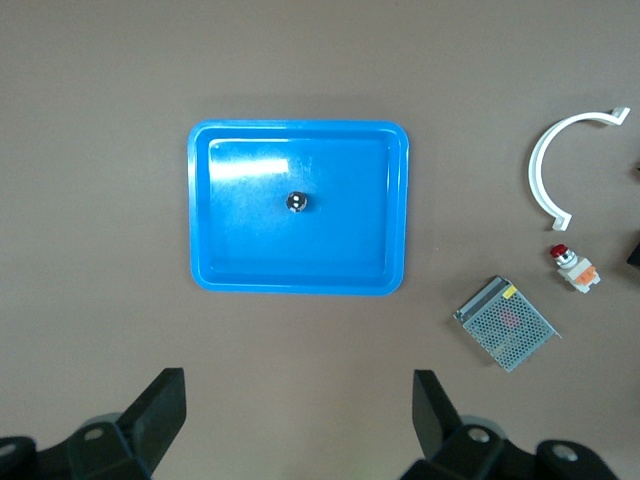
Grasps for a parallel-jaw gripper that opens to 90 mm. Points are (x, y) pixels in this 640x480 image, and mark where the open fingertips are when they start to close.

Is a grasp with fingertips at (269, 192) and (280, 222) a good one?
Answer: No

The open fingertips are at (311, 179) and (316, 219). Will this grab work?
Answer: No

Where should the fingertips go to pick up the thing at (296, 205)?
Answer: [[293, 186], [301, 217]]

